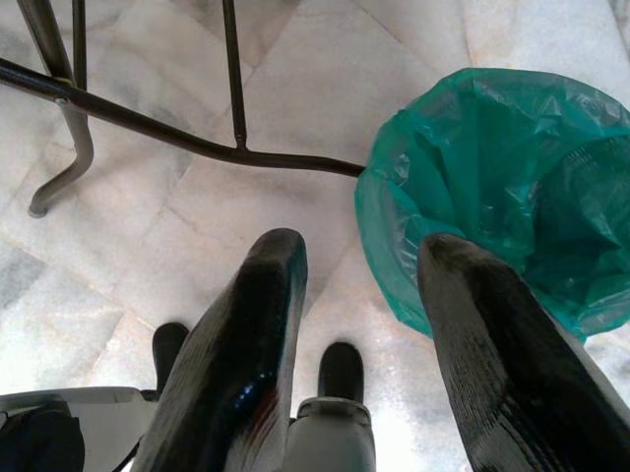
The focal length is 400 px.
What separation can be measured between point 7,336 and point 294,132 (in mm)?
620

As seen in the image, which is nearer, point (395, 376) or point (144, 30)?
point (395, 376)

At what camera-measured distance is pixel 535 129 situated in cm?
41.1

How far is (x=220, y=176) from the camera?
2.317 ft

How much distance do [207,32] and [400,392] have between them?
0.736 meters

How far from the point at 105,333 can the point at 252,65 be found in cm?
54.7

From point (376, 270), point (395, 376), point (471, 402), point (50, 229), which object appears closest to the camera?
point (471, 402)

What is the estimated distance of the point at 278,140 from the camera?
2.331 ft

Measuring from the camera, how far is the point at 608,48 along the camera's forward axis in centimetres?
71.1

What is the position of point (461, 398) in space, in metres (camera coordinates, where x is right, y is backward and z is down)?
(0.027, -0.073, 0.030)

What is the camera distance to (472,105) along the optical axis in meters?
0.411

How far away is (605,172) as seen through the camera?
0.414 m

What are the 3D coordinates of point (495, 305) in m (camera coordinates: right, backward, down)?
(0.029, -0.063, 0.011)

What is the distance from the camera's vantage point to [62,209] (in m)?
0.726

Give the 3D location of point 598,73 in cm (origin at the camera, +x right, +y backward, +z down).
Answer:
(50.6, -70.5, -28.5)

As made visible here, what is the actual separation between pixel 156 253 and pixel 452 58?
636mm

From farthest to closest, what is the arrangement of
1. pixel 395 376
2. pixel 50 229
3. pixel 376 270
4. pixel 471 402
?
pixel 50 229, pixel 395 376, pixel 376 270, pixel 471 402

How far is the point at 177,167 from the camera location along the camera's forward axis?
0.717m

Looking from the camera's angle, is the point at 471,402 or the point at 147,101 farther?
the point at 147,101

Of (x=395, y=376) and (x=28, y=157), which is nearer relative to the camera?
(x=395, y=376)

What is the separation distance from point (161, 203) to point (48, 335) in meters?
0.300

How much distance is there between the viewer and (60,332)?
686 mm

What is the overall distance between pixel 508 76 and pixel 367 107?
0.329 metres
